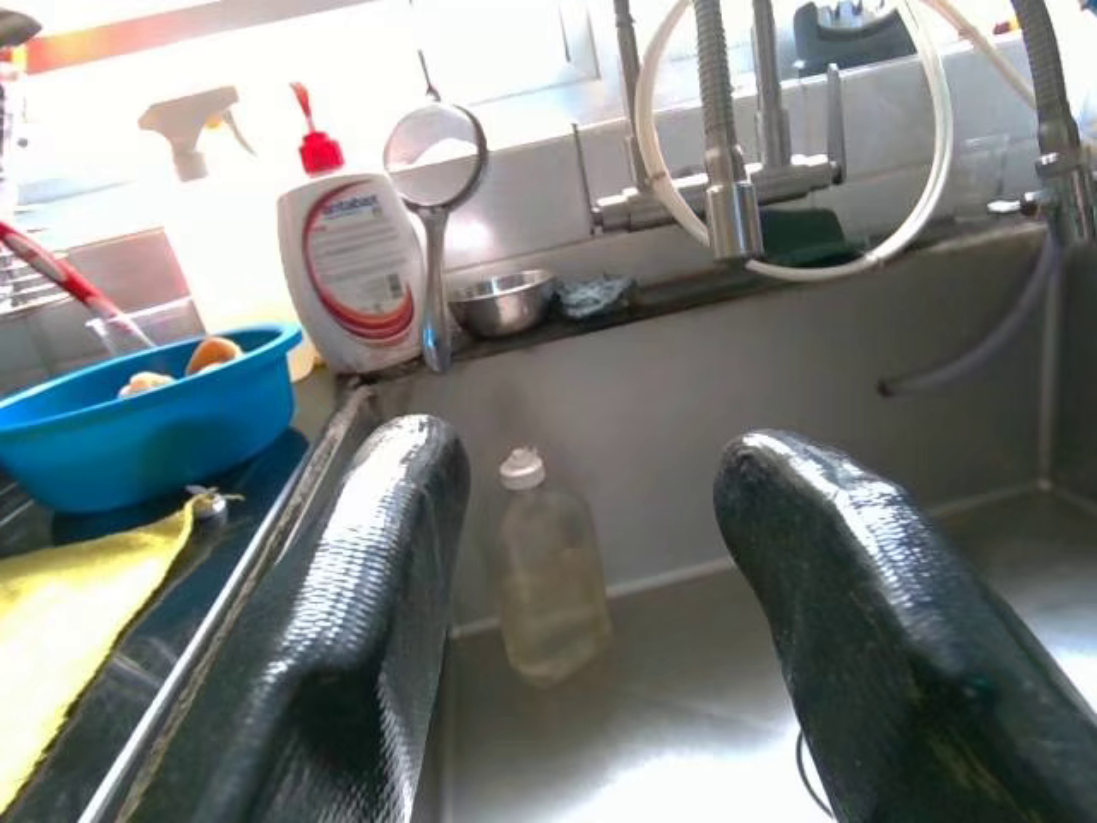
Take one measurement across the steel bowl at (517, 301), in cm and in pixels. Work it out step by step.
Physical size ≈ 7.5 cm
Edges: (454, 318), (552, 293)
Apparent size = sqrt((552 - 454)^2 + (318 - 293)^2) = 101 px
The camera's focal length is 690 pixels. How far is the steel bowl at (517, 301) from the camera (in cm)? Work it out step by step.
Distance from the camera = focal length * physical size / apparent size = 690 * 7.5 / 101 = 51.2 cm
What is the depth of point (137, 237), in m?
0.502
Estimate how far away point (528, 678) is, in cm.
51.9
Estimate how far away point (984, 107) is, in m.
0.522
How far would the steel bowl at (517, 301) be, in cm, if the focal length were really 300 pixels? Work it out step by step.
Distance from the camera = focal length * physical size / apparent size = 300 * 7.5 / 101 = 22.3 cm
